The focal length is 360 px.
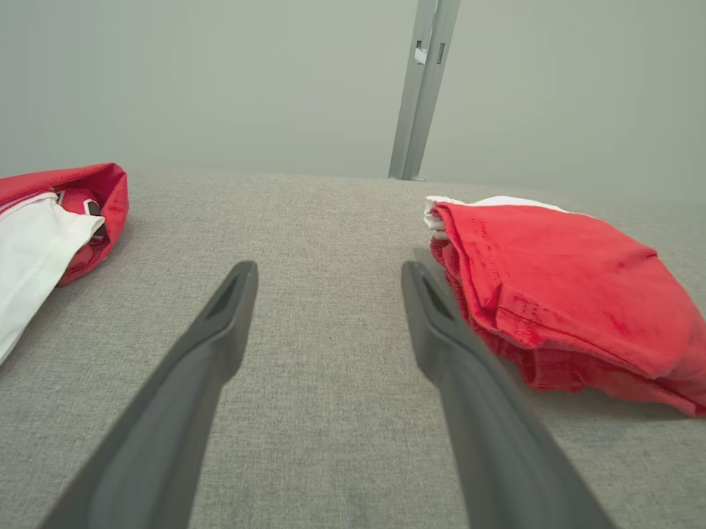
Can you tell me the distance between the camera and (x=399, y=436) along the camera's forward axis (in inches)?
7.32

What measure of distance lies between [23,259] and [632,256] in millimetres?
371

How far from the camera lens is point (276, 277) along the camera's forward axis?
10.36 inches

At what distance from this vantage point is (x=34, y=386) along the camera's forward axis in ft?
0.578

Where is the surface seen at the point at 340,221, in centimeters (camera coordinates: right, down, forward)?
(-1.1, -4.0, 33.7)

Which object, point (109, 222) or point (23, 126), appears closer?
point (109, 222)

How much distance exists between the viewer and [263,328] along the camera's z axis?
0.739 ft

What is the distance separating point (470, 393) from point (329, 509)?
0.126 meters

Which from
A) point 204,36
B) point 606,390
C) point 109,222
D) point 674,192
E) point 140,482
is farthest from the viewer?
point 674,192

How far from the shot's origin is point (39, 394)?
6.84 inches

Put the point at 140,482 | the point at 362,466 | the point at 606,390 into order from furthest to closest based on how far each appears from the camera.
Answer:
the point at 606,390
the point at 362,466
the point at 140,482

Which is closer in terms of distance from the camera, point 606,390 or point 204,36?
point 606,390

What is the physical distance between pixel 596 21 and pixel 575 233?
654 mm

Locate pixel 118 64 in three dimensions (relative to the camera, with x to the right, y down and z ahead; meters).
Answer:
(-0.421, -0.363, 0.593)

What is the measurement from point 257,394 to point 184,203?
22.7 cm

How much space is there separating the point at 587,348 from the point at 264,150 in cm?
67.7

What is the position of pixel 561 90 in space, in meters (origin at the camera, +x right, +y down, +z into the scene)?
(0.406, -0.342, 0.721)

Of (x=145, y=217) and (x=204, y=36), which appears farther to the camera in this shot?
(x=204, y=36)

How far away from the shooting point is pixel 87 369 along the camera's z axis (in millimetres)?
188

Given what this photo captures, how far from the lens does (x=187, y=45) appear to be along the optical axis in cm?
59.3

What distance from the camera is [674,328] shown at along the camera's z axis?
18.1cm

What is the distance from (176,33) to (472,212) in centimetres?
62.8

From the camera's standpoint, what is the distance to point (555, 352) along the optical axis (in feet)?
0.625
